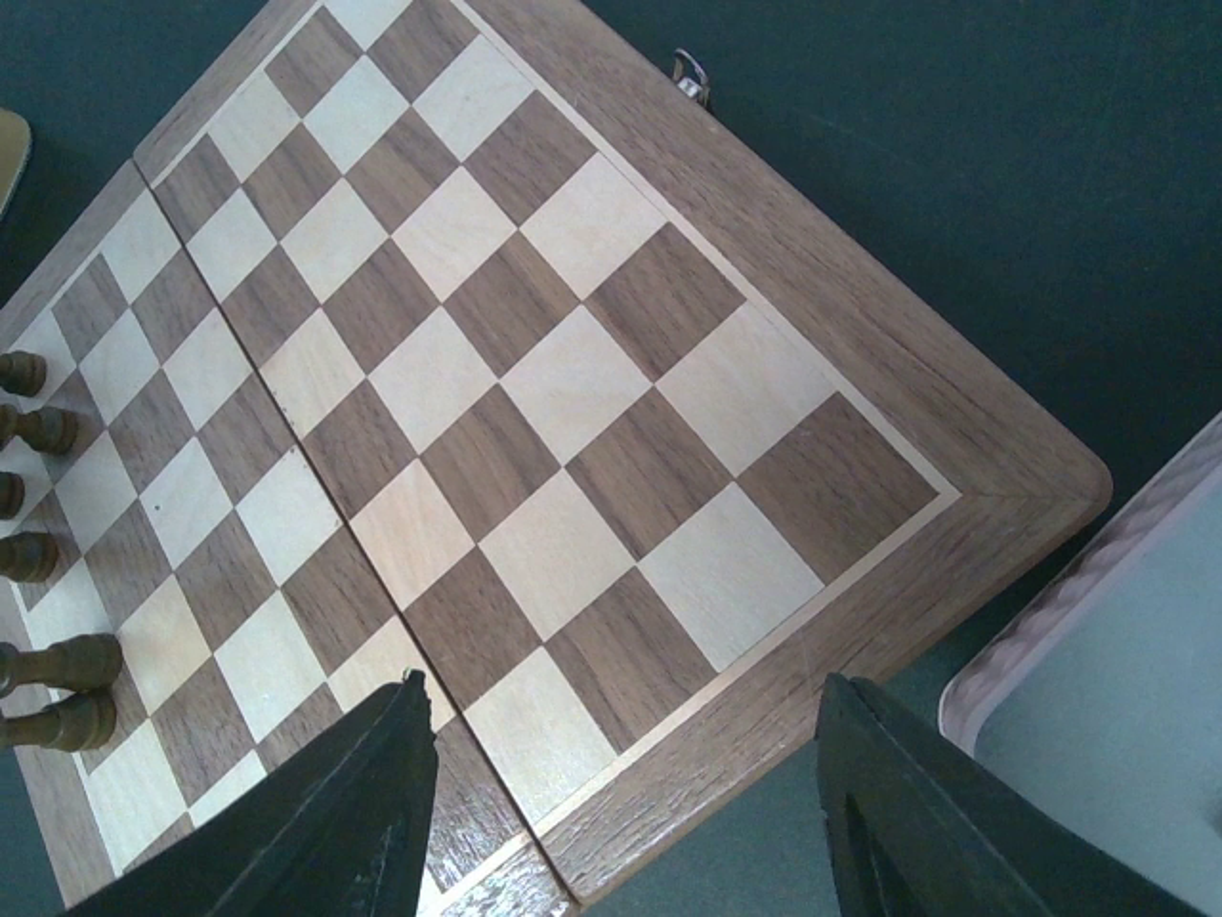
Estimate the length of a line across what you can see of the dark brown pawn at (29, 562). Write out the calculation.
Real span ≈ 1.6 cm
Edges: (29, 533), (29, 581)
Span in the image = 581 - 533 = 48 px
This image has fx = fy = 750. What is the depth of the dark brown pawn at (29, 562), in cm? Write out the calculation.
Distance from the camera = focal length × real span / span in the image = 750 × 1.6 / 48 = 25.0 cm
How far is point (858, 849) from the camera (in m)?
0.081
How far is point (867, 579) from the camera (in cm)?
15.5
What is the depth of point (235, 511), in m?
0.220
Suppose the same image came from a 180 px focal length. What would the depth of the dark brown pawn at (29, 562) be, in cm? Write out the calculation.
Distance from the camera = focal length × real span / span in the image = 180 × 1.6 / 48 = 6.0 cm
